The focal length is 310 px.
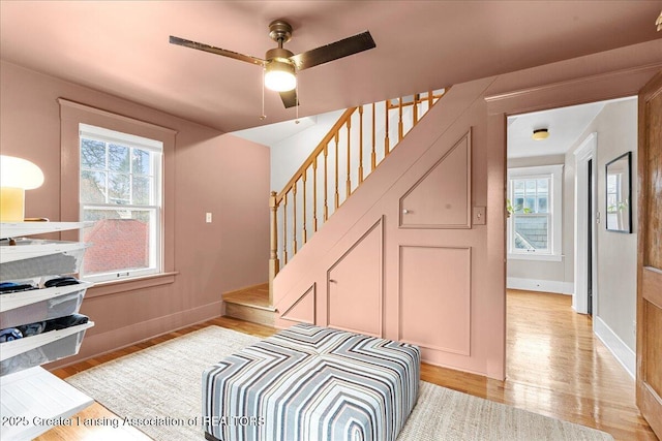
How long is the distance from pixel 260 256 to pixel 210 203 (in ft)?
4.04

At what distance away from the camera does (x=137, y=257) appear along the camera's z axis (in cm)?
321

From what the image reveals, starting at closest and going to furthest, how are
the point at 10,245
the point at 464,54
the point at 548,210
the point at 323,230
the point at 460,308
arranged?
the point at 10,245
the point at 464,54
the point at 460,308
the point at 323,230
the point at 548,210

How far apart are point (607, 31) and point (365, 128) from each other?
107 inches

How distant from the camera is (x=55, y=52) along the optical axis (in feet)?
6.91

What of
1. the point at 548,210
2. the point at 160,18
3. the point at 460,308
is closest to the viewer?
the point at 160,18

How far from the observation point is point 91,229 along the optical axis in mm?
2809

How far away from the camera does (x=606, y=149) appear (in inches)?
123

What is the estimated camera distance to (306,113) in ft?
10.5

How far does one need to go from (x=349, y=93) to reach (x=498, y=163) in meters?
1.37

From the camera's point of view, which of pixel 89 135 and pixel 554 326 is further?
pixel 554 326

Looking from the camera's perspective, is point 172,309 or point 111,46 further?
point 172,309

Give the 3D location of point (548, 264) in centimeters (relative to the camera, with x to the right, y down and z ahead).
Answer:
(373, 76, 529)

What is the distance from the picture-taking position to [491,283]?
244 centimetres

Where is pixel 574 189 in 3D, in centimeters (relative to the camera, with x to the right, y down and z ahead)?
(363, -46, 460)

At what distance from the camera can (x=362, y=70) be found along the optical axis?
2336 millimetres

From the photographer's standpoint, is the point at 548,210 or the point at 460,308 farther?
the point at 548,210

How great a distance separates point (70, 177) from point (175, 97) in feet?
3.64

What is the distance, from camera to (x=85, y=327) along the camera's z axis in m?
1.36

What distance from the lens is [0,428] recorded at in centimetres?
100

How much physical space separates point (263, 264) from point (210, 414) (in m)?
3.14

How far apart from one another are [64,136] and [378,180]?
2.70 m

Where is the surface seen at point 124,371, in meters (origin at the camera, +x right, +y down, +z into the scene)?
(-1.68, 1.23, 2.52)
